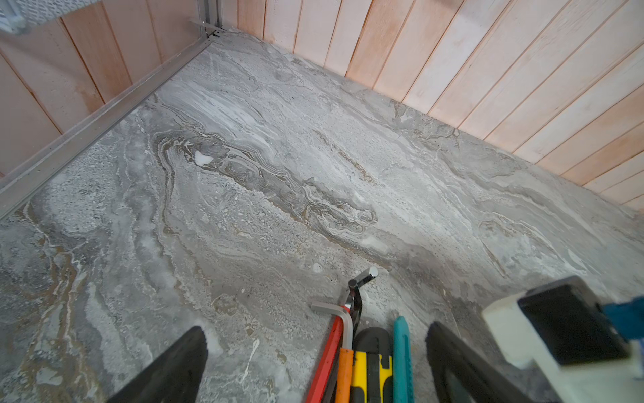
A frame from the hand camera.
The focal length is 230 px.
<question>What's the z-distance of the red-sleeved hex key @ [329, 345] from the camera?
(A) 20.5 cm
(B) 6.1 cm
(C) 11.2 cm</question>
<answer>(A) 20.5 cm</answer>
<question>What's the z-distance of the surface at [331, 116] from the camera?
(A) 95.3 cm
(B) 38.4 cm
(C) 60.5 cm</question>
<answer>(B) 38.4 cm</answer>
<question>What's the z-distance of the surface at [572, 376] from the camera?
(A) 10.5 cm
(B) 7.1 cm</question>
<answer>(A) 10.5 cm</answer>
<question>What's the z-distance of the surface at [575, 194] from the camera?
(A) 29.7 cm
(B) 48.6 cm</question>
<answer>(B) 48.6 cm</answer>
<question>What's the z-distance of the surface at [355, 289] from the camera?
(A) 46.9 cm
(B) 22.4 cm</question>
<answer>(B) 22.4 cm</answer>
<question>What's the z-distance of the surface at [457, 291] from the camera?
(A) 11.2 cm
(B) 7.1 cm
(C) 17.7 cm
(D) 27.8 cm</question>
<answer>(D) 27.8 cm</answer>
